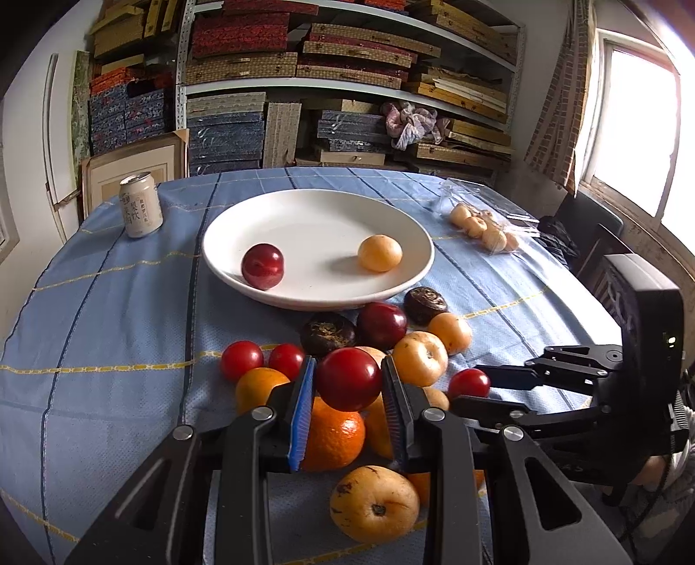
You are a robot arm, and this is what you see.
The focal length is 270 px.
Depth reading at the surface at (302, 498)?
12.0 centimeters.

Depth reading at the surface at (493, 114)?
116.0 centimeters.

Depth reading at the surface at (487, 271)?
33.8 centimeters.

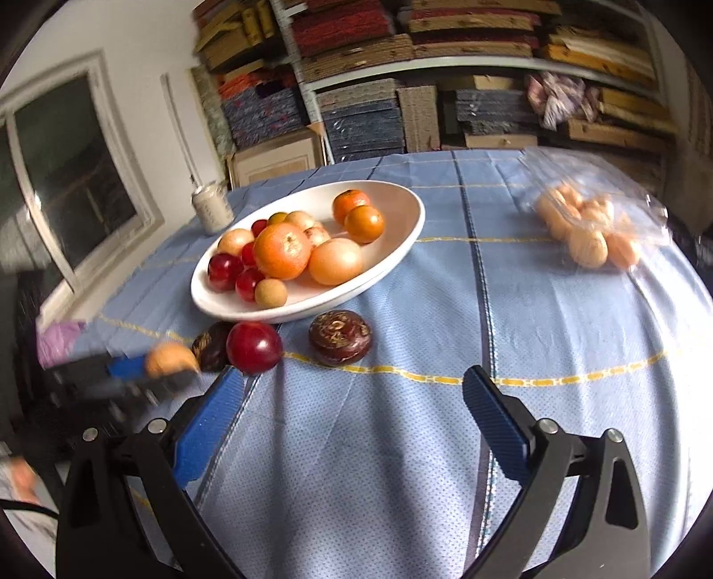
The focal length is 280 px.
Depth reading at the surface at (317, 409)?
15.6 centimeters.

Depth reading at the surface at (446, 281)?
21.6 centimeters.

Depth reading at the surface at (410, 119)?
107.1 centimeters.

